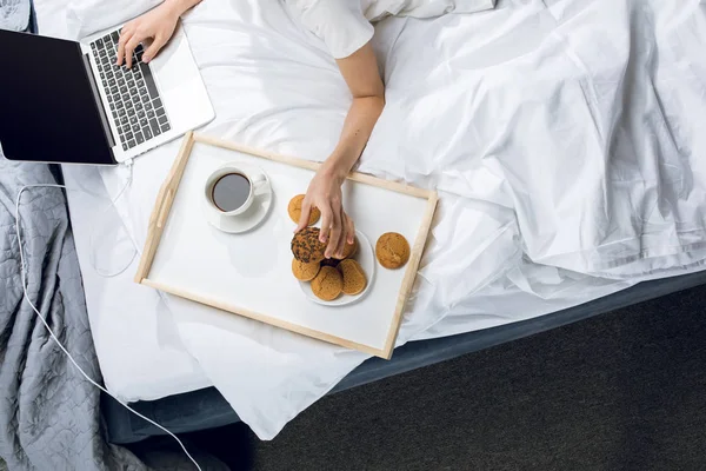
### Can I get the width of the white coffee cup near (227, 172)? No need to be exact.
About 0.1 m.

### the white plate near (366, 267) vs the wooden tray near (268, 251), which is bigger irl
The wooden tray.

### How far is the wooden tray near (268, 251) located from the laptop keyboard near (130, 94)? No need to be exact.
About 0.5 m.

